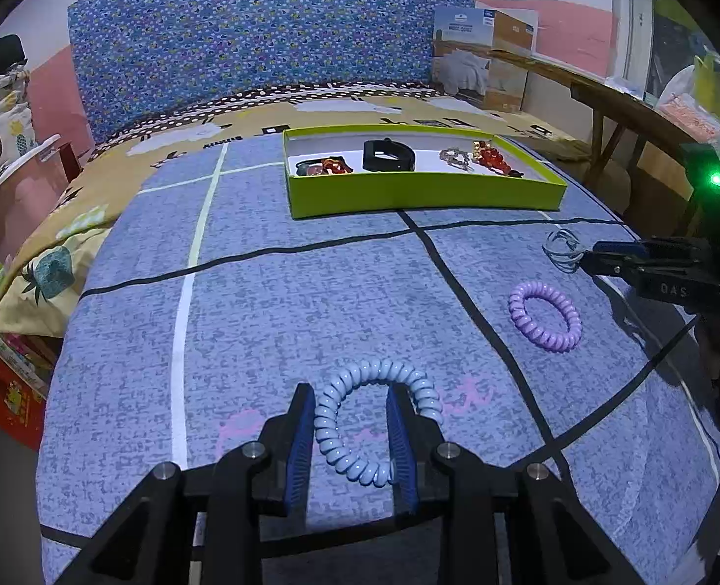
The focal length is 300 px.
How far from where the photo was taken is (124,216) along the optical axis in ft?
0.757

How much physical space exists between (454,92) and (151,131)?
1.314 m

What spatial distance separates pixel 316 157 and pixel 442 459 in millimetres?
319

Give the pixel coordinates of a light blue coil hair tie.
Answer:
[327, 434]

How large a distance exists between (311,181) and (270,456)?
0.178 meters

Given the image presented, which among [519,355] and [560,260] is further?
[560,260]

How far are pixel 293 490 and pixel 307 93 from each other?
1.344 meters

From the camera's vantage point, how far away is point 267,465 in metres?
0.068

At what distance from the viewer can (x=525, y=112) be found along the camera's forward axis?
1164 millimetres

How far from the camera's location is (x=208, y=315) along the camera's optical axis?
0.148 metres

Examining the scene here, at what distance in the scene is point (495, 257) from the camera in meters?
0.194

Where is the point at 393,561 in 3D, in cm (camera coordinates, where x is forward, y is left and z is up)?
(7.3, -1.3, -9.2)

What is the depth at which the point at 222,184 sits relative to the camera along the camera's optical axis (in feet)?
0.881

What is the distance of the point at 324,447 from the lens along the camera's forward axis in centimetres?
10.3

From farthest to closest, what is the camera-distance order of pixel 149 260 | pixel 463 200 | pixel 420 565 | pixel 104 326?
pixel 463 200
pixel 149 260
pixel 104 326
pixel 420 565

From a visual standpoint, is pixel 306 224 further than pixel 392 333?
Yes

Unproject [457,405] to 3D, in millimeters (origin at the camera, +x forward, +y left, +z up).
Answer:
(120, -43, -48)

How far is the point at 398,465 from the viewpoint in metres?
0.086
